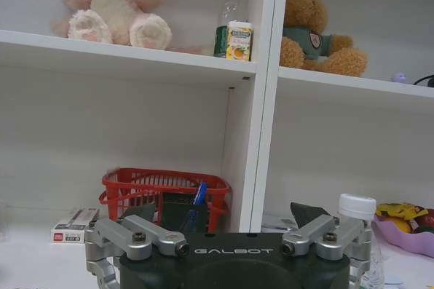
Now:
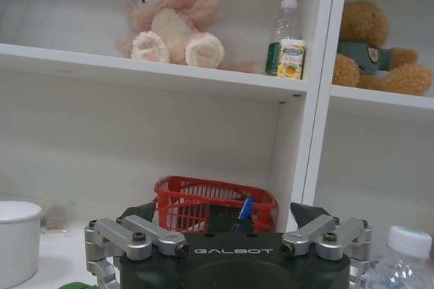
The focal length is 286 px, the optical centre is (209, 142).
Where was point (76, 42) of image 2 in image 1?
[1, 22]
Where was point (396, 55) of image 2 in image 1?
[335, 41]
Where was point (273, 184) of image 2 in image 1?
[226, 169]
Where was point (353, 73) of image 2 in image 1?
[298, 55]
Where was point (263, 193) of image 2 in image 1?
[217, 179]
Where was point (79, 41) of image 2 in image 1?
[5, 21]
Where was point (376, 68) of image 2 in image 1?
[317, 53]
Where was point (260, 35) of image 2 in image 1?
[207, 20]
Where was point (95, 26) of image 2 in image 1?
[23, 5]
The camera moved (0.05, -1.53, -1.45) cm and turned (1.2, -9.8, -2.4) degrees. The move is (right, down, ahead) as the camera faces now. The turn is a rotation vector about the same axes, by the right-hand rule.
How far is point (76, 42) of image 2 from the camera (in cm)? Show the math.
Same point in image 1: (1, 22)
Lens distortion: small
Corrected for the turn = (1, 22) rotated by (-1.2, 9.8, 2.4) degrees = (74, 33)
Parallax in y = 33 - 42 = -9 px, too small to triangulate
Depth by eye: about 72.2 cm
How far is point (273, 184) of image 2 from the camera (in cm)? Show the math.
Same point in image 1: (226, 169)
Lens distortion: small
Corrected for the turn = (226, 169) rotated by (-1.2, 9.8, 2.4) degrees = (275, 178)
Parallax in y = 178 - 184 = -6 px, too small to triangulate
Depth by eye: about 64.1 cm
